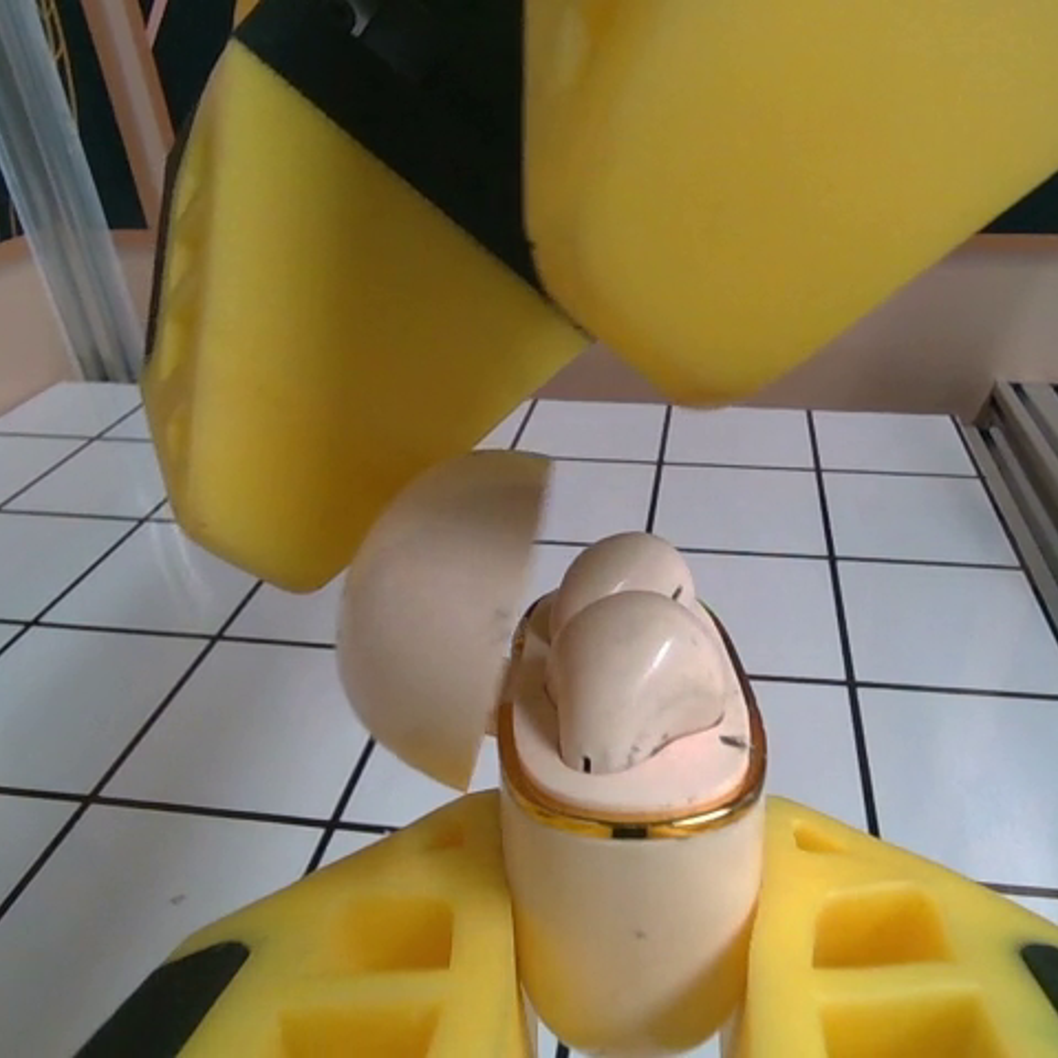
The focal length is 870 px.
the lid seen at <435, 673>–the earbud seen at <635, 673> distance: 15 mm
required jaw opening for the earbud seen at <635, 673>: 14 mm
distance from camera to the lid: 64 mm
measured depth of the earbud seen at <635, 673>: 64 mm
